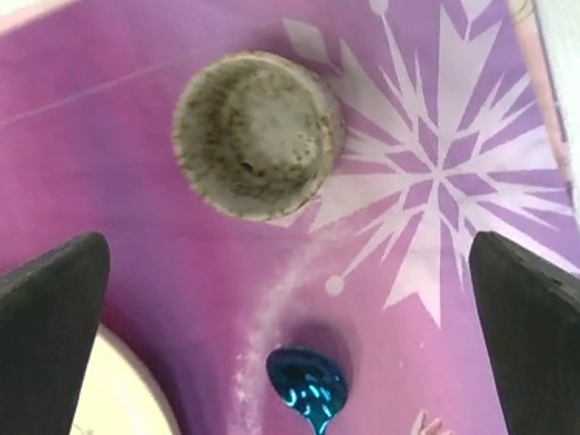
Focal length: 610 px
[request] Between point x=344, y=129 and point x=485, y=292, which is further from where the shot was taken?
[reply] Point x=344, y=129
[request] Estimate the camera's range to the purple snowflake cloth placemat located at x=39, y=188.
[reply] 34.4 centimeters
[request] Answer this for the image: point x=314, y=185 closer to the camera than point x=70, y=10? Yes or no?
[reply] Yes
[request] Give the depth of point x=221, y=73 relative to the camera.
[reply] 26.1 centimeters
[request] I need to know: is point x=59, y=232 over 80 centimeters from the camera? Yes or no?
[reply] No
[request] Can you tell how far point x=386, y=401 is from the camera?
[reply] 30.5 centimeters
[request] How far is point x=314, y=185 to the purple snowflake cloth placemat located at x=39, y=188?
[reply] 17.6 centimeters
